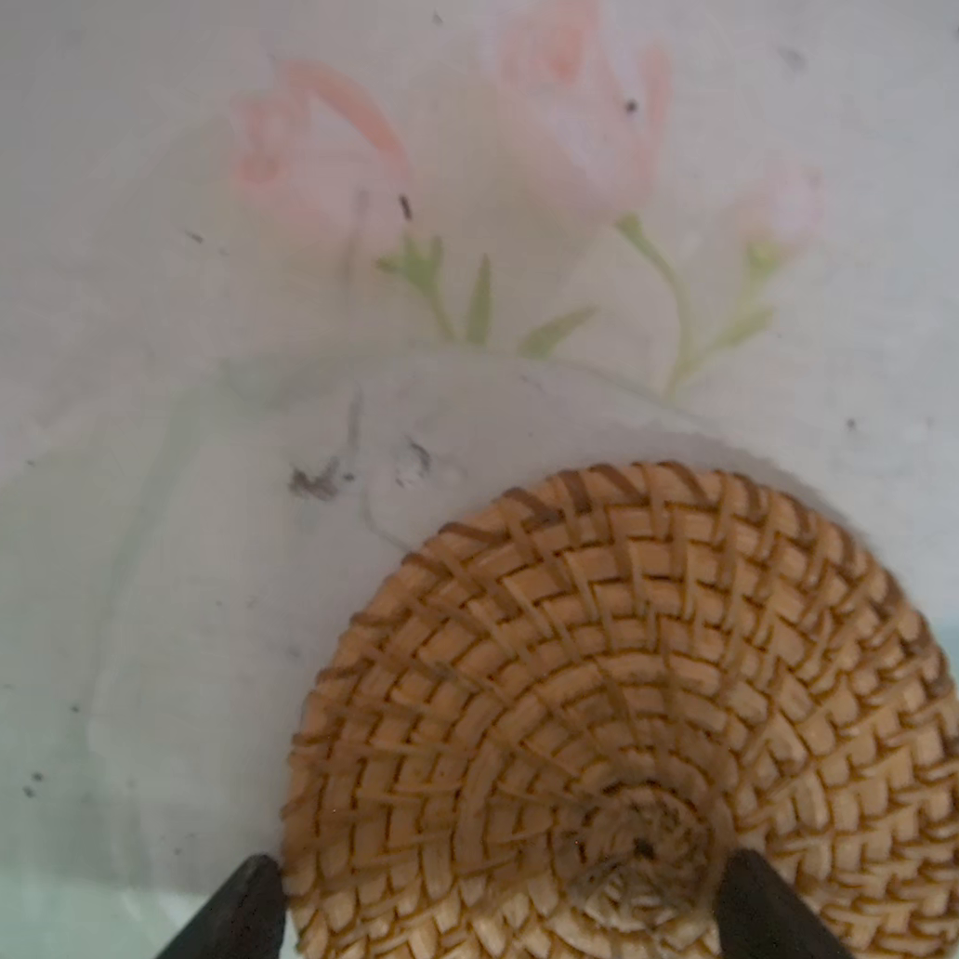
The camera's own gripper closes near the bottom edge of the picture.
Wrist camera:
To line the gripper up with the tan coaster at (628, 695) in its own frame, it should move 0.8 inches right and 1.1 inches up.
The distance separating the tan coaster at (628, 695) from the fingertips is 1.4 inches.
